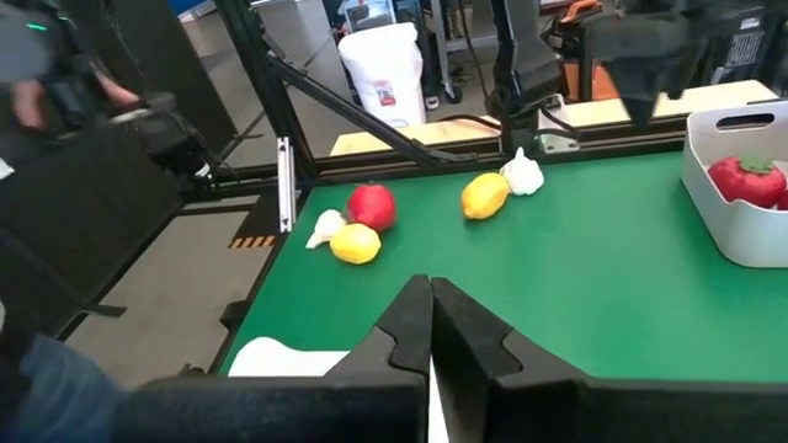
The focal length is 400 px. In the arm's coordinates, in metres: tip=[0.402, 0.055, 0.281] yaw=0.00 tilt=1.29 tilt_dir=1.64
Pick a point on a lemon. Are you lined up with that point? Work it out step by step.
Lemon: at (485, 192)
Spot straight below the gripper: below the image
Offset right in the image ≈ 0.051 m
Offset up in the image ≈ 0.365 m
Image right, in the arm's axes = (cos(yaw), sin(yaw)) = (cos(0.00), sin(0.00)) = (1.000, 0.000)
Image up, in the arm's axes = (-sin(yaw), cos(yaw)) = (0.000, 1.000)
Move = offset right · image right + offset up · image up = 0.051 · (1.000, 0.000) + 0.365 · (0.000, 1.000) = (0.051, 0.365) m
New position = tip + move = (0.402, 0.055) + (0.051, 0.365) = (0.453, 0.420) m
Distance to move = √(0.051² + 0.365²) = 0.369 m
Lined up (within 0.02 m)? 0.369 ≥ 0.02, so no
